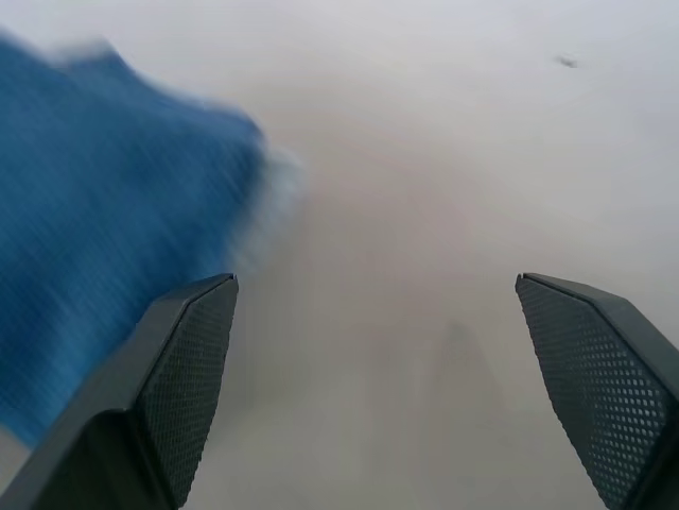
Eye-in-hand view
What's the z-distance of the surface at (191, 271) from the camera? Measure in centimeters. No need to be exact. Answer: The camera is 10 cm from the surface at (191, 271).
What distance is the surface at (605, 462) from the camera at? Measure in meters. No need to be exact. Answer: Approximately 0.07 m.
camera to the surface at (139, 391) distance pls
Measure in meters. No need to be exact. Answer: Close to 0.06 m.
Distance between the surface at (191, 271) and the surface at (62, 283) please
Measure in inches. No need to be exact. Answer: roughly 1 in
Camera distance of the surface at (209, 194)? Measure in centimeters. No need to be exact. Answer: Estimated at 11 cm.
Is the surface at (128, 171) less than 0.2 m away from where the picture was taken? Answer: yes
